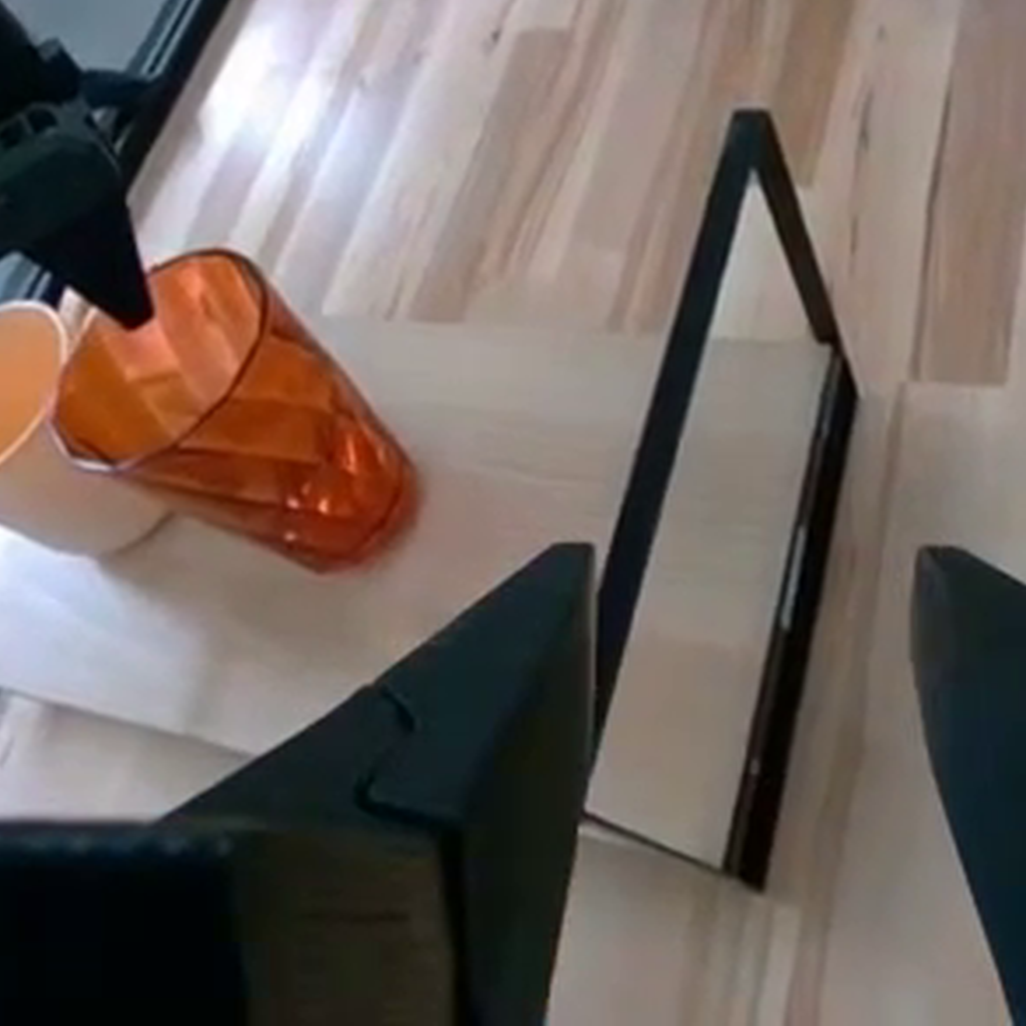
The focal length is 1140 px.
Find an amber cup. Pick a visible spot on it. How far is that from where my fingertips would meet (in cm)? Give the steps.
Where the fingertips would meet: at (775, 603), depth ≈ 11.0 cm
Amber cup: at (215, 411), depth ≈ 37.3 cm
Ahead = object depth - fingertip depth = 37.3 - 11.0 = 26.3 cm
Right of the fingertips ≈ -16.0 cm
Down from the fingertips ≈ -1.7 cm
Distance = √(ahead² + right² + down²) = √(26.3² + (-16.0)² + (-1.7)²) = 30.8 cm
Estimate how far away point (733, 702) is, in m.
0.40
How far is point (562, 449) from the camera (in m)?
0.47
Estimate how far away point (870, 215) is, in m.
0.53
